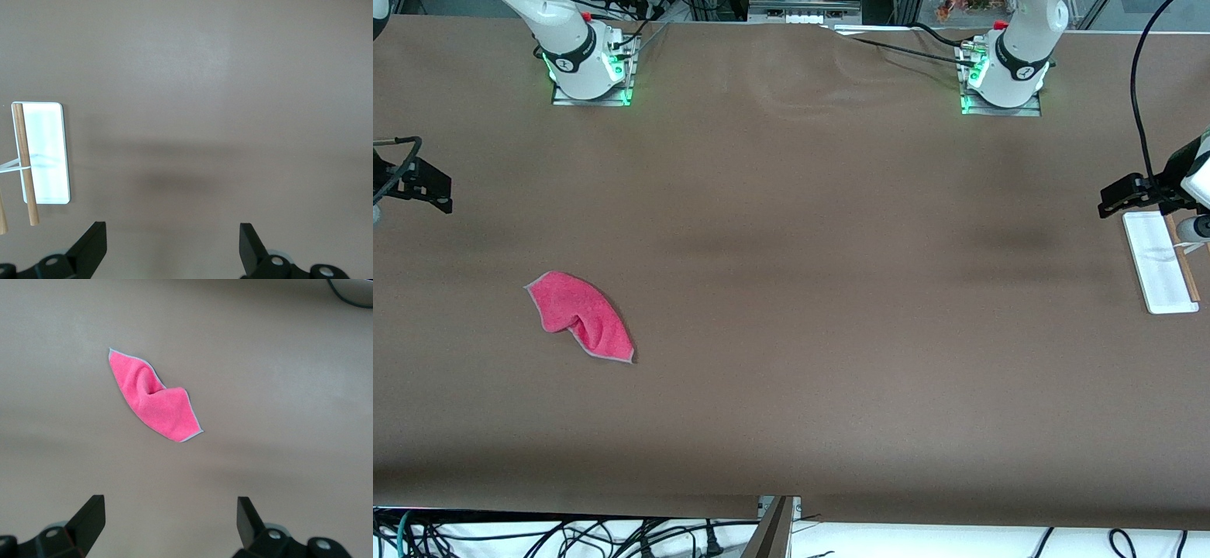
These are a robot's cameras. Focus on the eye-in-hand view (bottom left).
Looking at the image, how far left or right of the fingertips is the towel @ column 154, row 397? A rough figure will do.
I'd say 6 cm to the left.

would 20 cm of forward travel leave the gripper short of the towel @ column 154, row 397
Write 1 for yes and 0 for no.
1

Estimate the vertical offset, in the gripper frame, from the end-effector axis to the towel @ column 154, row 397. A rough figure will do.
Around 7 cm up, I think.

